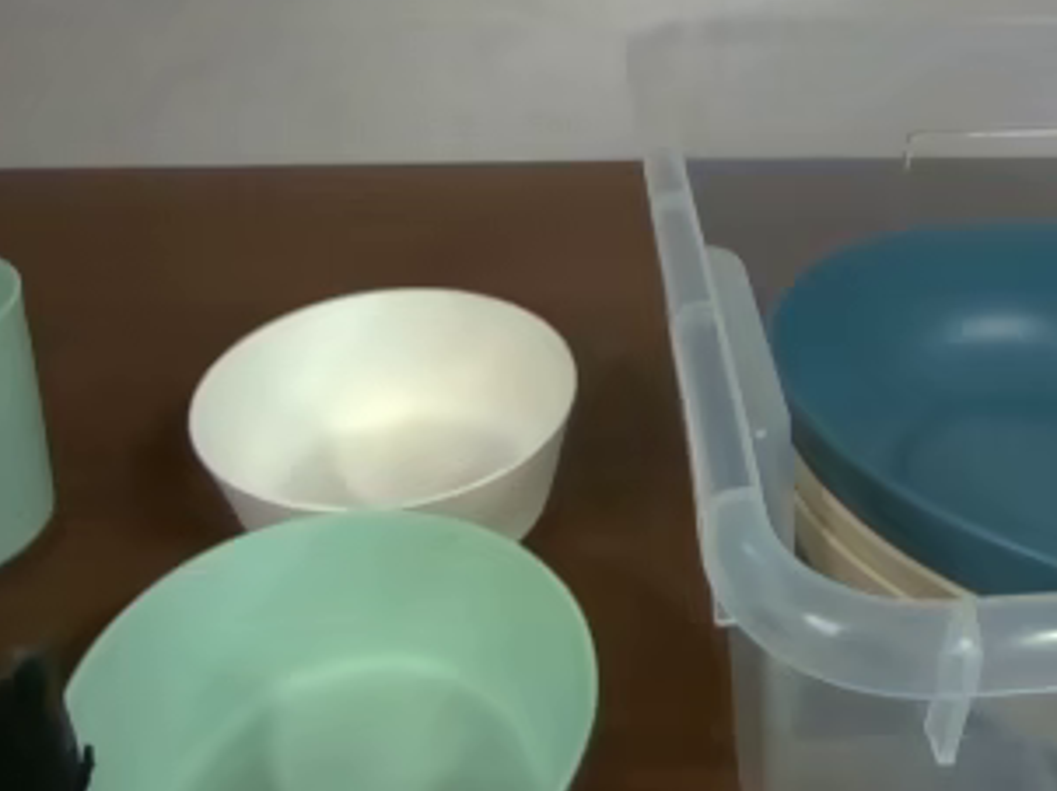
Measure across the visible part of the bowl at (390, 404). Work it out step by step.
True size ≈ 11.5 cm
Opposite edges: (194, 403), (565, 417)
Size in the image = √((565 - 194)² + (417 - 403)²) = 371 px
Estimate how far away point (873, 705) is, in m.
0.17
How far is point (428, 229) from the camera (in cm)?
56.2
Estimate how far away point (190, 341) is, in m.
0.47
